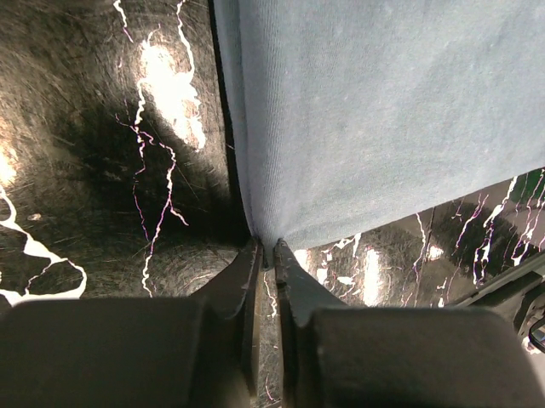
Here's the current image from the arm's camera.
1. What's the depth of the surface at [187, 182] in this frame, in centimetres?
12.6 centimetres.
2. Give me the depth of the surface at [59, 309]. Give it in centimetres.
3.3 centimetres.
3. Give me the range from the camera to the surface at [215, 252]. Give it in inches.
5.7 inches.
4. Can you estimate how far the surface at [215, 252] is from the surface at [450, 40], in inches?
5.7 inches.
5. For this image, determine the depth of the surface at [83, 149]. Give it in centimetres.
10.5 centimetres.
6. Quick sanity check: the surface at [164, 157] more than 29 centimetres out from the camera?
Nope.
